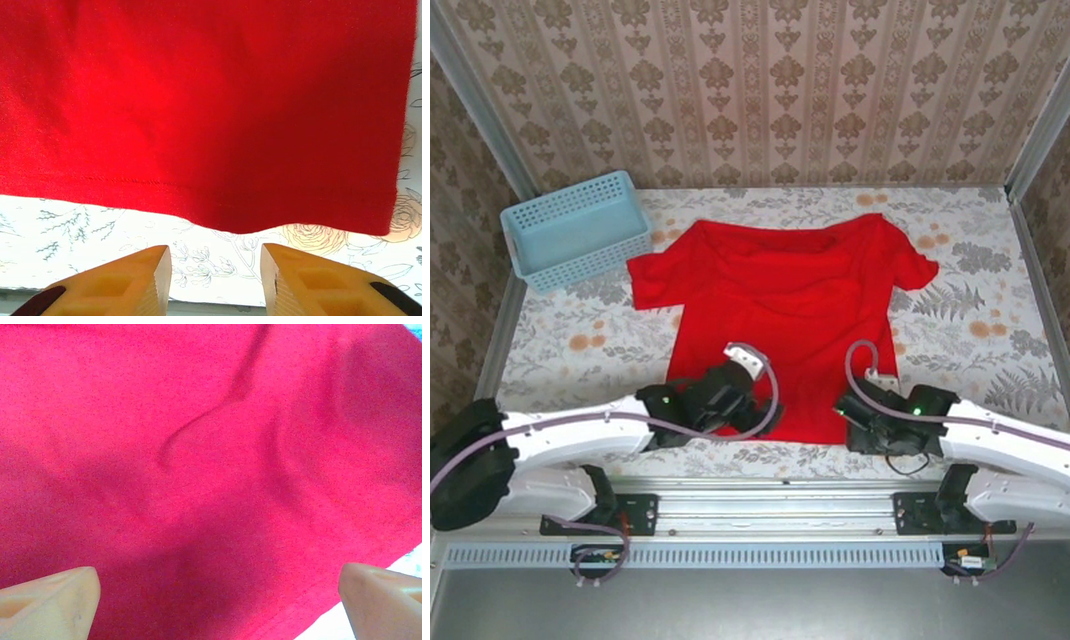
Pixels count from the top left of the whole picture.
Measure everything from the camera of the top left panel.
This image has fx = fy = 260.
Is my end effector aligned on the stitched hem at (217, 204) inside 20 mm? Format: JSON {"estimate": true}
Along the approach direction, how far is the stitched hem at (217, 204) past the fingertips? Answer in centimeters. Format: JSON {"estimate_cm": 4.4}
